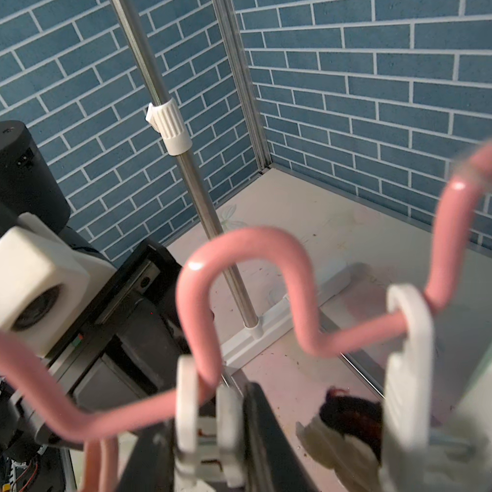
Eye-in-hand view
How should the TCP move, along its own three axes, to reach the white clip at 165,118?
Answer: left by 0.039 m / up by 0.015 m / forward by 0.276 m
